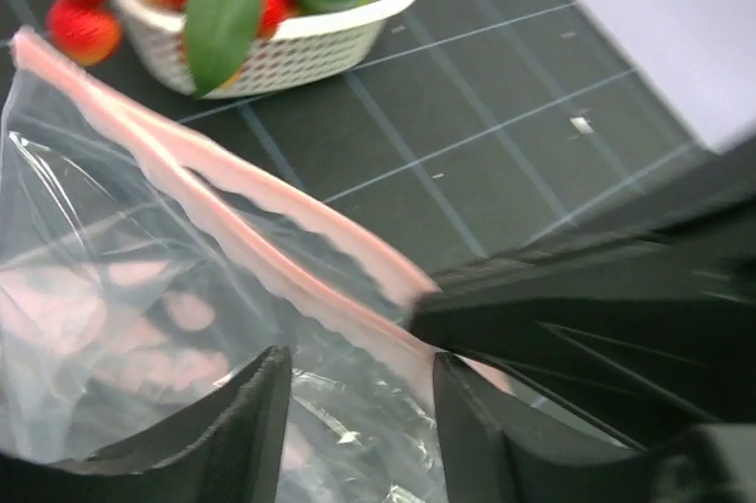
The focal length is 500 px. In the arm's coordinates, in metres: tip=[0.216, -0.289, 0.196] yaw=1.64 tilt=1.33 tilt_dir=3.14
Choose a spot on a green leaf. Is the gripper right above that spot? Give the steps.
Green leaf: at (222, 28)
Spot straight below the gripper: (285, 455)
Error right in the image: about -0.065 m
Error up in the image: about 0.207 m
Image right, in the arm's axes = (cos(yaw), sin(yaw)) = (cos(1.64), sin(1.64)) = (-0.069, 0.998)
Image up, in the arm's axes = (-sin(yaw), cos(yaw)) = (-0.998, -0.069)
Move = error right * image right + error up * image up = -0.065 * (-0.069, 0.998) + 0.207 * (-0.998, -0.069) = (-0.202, -0.079) m
Target = tip + move = (0.216, -0.289) + (-0.202, -0.079) = (0.014, -0.368) m
Distance to move = sqrt((-0.202)^2 + (-0.079)^2) = 0.217 m
Lined up (within 0.02 m)? 0.217 >= 0.02, so no
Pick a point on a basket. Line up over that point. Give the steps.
Basket: at (316, 47)
Spot straight below the gripper: (285, 455)
Error right in the image: about -0.006 m, after correcting for the viewing angle (in raw pixels, the point is right of the landing spot)
Error up in the image: about 0.281 m
Image right, in the arm's axes = (cos(yaw), sin(yaw)) = (cos(1.64), sin(1.64)) = (-0.069, 0.998)
Image up, in the arm's axes = (-sin(yaw), cos(yaw)) = (-0.998, -0.069)
Move = error right * image right + error up * image up = -0.006 * (-0.069, 0.998) + 0.281 * (-0.998, -0.069) = (-0.280, -0.025) m
Target = tip + move = (0.216, -0.289) + (-0.280, -0.025) = (-0.064, -0.314) m
Distance to move = sqrt((-0.280)^2 + (-0.025)^2) = 0.281 m
Already lined up (within 0.02 m)? 0.281 >= 0.02, so no
